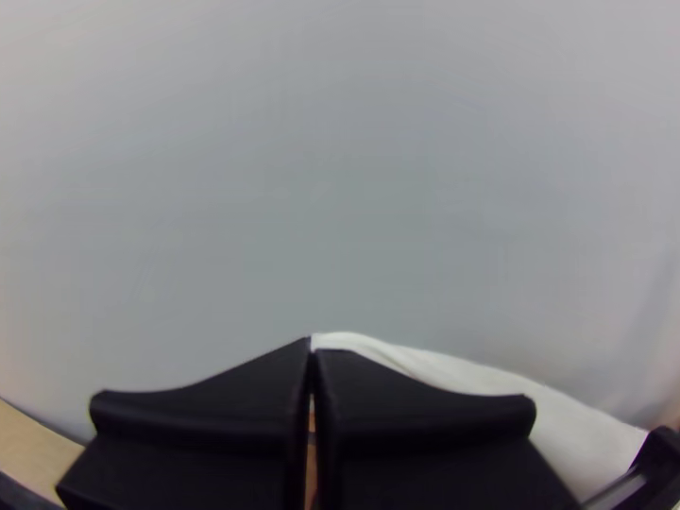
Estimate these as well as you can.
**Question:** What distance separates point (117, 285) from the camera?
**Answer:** 17 centimeters

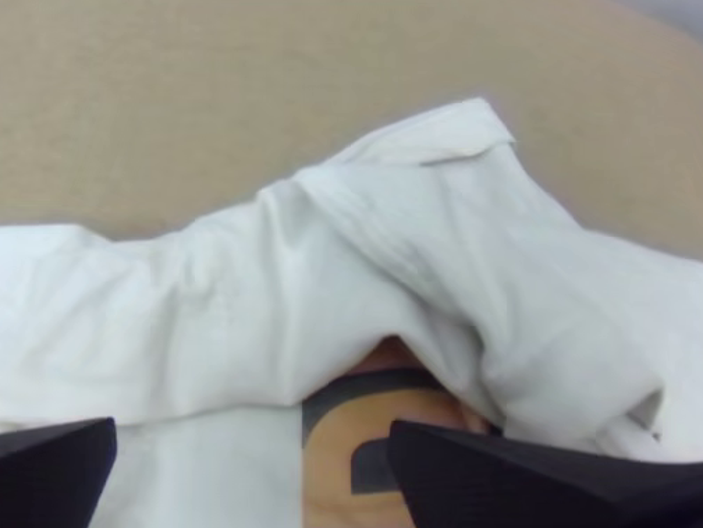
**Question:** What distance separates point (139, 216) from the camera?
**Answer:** 21 centimeters

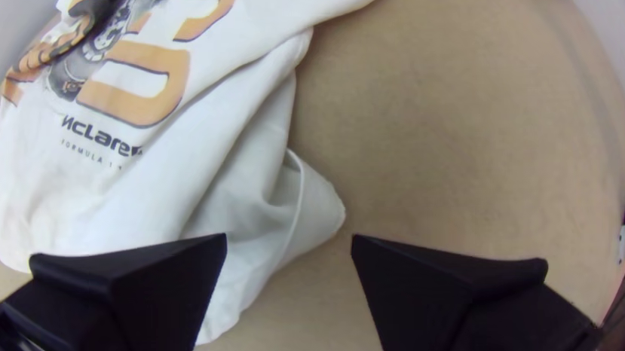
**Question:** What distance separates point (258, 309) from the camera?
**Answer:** 13 centimeters

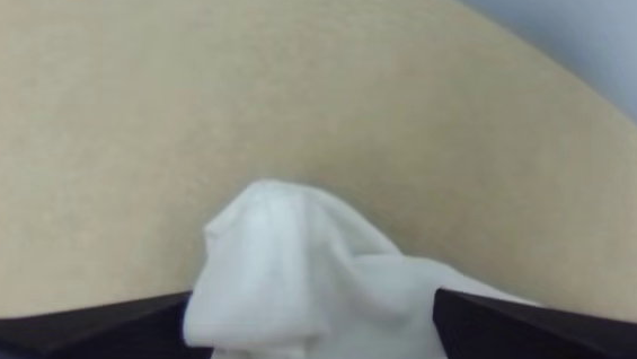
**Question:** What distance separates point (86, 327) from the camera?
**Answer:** 5 centimeters

